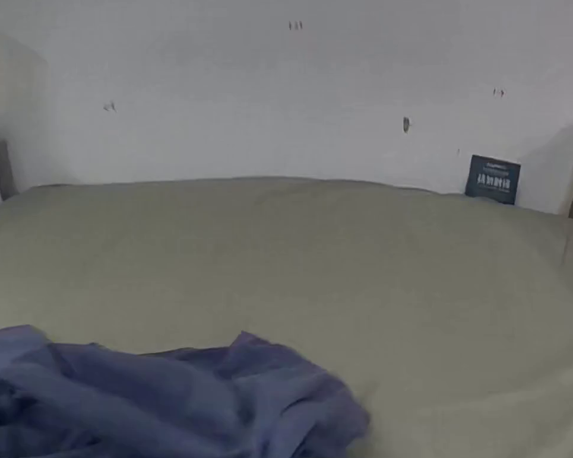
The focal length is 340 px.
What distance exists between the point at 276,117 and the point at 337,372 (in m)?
0.859

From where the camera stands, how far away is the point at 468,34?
2.659 feet

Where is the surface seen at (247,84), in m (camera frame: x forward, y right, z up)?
(0.989, -0.124, 0.444)

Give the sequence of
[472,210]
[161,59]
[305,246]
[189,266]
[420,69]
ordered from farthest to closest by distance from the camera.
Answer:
[161,59] → [420,69] → [472,210] → [305,246] → [189,266]

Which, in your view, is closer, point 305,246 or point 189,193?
point 305,246

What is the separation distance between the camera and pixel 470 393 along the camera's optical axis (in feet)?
0.885

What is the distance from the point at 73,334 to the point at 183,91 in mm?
872

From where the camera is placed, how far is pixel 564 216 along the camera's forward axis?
2.889 feet

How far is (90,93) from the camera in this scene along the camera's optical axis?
1.068 m

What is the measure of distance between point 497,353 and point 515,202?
85.3 cm

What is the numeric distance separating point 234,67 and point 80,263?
72.4 cm

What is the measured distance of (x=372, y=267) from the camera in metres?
0.497

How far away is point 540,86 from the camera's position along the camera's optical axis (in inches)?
31.75

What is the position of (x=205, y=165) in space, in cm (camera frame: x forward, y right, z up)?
(110.1, -26.4, 21.6)

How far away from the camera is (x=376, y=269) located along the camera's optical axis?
1.617 feet

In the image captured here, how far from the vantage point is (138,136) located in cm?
110.3

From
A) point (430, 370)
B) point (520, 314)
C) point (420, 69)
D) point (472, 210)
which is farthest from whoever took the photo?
point (420, 69)

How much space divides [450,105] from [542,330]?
30.22 inches

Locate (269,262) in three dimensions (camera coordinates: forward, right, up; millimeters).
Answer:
(514, -25, -50)

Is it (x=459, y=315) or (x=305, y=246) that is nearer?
(x=459, y=315)

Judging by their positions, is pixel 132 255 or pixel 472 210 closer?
pixel 132 255

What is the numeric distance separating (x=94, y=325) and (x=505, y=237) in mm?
761

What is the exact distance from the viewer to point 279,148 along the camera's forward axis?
1.046 metres
